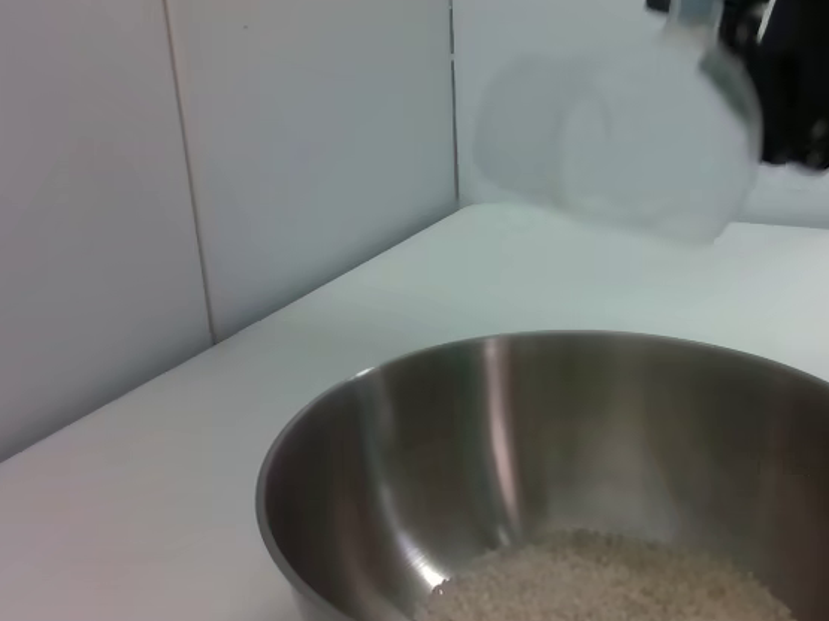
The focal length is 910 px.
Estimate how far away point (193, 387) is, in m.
0.587
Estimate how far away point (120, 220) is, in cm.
57.1
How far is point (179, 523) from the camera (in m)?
0.444
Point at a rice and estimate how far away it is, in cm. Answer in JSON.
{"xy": [578, 599], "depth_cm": 36.8}
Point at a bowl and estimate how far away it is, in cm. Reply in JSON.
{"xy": [456, 451], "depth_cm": 39.8}
